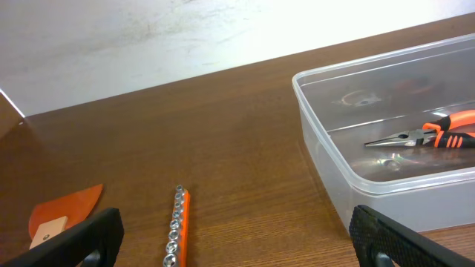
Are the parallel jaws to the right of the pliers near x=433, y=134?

nope

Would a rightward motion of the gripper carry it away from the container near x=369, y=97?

nope

